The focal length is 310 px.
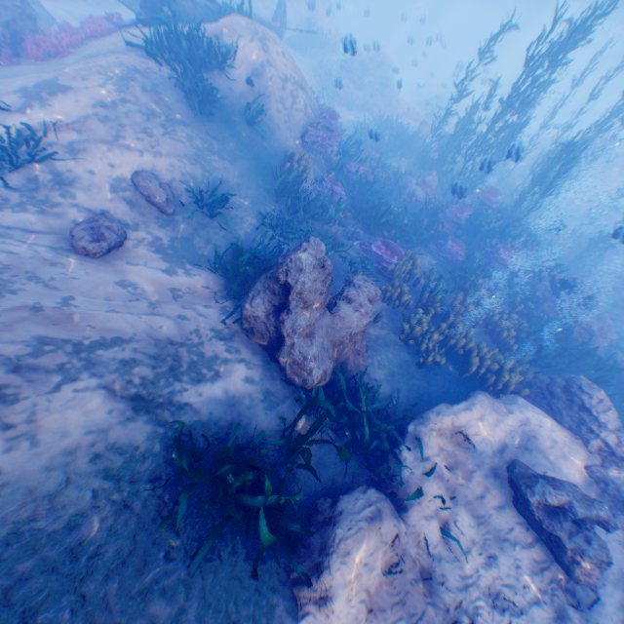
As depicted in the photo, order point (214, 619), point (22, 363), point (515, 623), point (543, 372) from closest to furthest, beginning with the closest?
point (214, 619) < point (22, 363) < point (515, 623) < point (543, 372)

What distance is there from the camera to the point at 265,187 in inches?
392

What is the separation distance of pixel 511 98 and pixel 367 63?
19663 mm

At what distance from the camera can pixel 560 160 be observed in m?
12.7

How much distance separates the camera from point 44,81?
8016mm

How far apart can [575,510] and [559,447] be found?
2080 mm

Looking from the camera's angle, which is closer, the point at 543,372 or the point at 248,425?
the point at 248,425

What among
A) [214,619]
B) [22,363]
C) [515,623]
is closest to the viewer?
[214,619]

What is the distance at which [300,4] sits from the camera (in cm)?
2622

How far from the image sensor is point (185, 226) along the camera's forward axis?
816 centimetres

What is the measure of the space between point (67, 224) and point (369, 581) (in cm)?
845

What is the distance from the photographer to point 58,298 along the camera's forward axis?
4.85 m

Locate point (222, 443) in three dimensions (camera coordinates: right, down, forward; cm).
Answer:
(-129, 189, 450)

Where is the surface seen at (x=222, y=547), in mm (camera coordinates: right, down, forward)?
(-1040, 2745, 3637)

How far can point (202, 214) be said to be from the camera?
8547 mm

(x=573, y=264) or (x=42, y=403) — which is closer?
(x=42, y=403)

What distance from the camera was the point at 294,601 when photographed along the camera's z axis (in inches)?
147

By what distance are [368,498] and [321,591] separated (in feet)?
3.93

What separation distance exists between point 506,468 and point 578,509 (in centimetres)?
107

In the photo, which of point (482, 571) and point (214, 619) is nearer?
point (214, 619)

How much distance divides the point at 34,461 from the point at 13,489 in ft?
0.91

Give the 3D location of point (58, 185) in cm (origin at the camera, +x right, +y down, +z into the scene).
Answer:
(-571, -285, 704)

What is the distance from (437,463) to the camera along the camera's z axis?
5.64 metres
